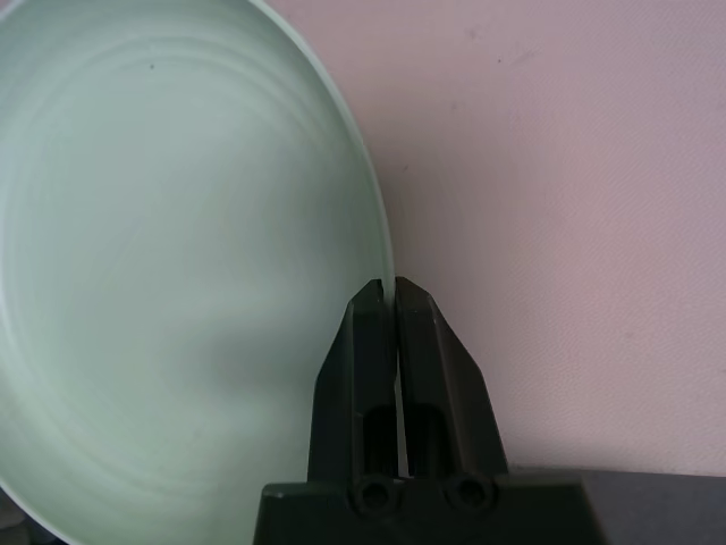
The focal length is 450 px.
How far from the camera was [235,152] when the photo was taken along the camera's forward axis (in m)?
0.149

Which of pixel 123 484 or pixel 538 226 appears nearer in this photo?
pixel 538 226

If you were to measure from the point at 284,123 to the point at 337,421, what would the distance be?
0.315ft

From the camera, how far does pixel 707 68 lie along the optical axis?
11.0 centimetres

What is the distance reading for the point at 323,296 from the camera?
0.473 feet

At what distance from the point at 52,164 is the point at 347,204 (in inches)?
4.46

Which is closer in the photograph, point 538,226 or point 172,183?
point 538,226

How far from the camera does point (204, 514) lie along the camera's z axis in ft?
0.500

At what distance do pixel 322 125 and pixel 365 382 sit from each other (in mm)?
82

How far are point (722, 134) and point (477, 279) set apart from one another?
0.070 m

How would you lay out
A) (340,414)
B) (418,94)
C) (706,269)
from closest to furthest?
1. (340,414)
2. (706,269)
3. (418,94)

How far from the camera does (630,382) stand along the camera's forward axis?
0.386ft

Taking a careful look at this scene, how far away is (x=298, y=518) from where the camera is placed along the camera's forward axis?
0.201ft

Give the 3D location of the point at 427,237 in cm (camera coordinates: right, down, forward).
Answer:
(2.2, -1.1, 13.8)

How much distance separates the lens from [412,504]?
0.202ft

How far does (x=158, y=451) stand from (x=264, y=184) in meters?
0.105

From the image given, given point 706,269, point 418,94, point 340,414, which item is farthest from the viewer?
point 418,94

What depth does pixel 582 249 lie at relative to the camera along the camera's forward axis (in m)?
0.121

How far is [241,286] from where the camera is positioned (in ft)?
0.510

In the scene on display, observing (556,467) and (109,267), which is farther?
(109,267)

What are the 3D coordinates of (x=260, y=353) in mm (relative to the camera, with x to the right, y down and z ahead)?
(-33, 28, 155)

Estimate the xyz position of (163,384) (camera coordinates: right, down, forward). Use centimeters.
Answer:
(-7.2, 4.2, 16.7)

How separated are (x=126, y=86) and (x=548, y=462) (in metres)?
0.180
